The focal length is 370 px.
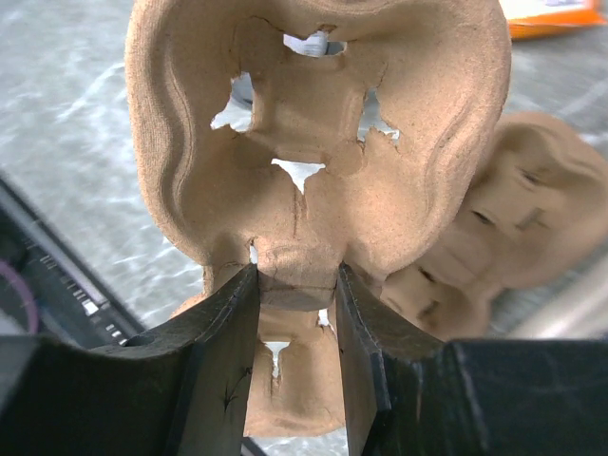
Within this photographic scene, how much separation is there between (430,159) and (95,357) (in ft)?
0.34

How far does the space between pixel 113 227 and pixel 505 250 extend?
1.342 feet

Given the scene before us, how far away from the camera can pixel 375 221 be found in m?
0.14

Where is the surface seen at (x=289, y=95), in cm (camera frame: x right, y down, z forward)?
(-0.7, -4.4, 12.6)

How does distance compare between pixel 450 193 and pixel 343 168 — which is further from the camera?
pixel 343 168

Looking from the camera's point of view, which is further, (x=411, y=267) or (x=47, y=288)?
(x=47, y=288)

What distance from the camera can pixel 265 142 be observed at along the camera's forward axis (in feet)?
0.44

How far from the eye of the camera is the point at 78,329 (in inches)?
18.68

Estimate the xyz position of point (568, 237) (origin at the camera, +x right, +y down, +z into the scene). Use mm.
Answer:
(175, 8, 251)

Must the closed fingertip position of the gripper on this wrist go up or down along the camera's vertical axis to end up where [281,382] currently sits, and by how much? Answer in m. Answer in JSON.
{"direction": "down", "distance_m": 0.054}

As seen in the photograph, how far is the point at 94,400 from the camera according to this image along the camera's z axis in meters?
0.04

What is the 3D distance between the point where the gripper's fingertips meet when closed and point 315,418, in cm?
7.6

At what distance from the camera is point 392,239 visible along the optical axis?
5.35 inches

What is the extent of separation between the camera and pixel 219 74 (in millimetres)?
112

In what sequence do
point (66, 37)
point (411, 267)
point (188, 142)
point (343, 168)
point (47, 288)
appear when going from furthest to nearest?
point (47, 288) → point (66, 37) → point (411, 267) → point (343, 168) → point (188, 142)

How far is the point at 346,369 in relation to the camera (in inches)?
4.01

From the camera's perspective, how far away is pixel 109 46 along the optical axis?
1.308 feet

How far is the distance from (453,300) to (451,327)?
0.02 meters

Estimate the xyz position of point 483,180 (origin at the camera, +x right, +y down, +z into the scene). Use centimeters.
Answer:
(12.6, -3.4, 27.3)

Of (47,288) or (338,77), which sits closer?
(338,77)

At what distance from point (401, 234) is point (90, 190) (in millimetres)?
424

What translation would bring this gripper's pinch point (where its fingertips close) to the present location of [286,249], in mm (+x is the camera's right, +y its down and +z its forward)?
(-4, -10, -15)

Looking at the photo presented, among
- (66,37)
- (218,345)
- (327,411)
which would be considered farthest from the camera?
(66,37)

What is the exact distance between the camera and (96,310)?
1.520 ft

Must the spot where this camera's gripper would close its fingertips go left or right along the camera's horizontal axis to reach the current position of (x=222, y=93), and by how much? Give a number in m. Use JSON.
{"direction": "left", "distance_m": 0.022}

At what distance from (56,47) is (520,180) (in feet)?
1.63

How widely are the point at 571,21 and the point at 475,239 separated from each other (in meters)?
0.16
